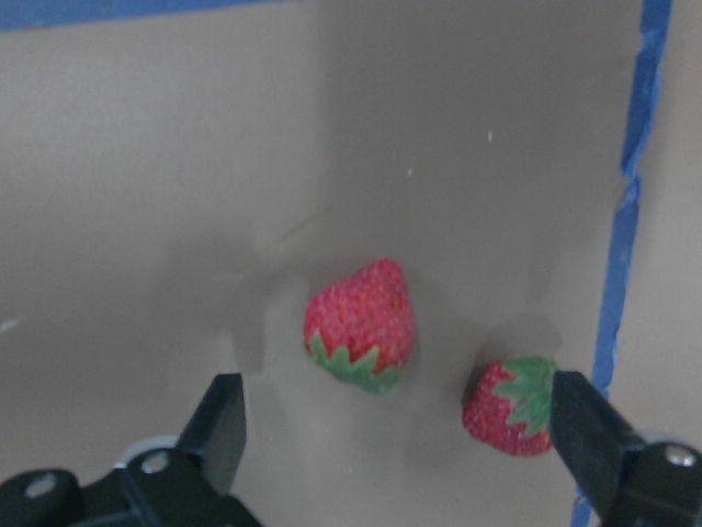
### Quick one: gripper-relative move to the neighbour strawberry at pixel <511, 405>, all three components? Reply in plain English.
Shift 36 mm right, 7 mm down and 3 mm forward.

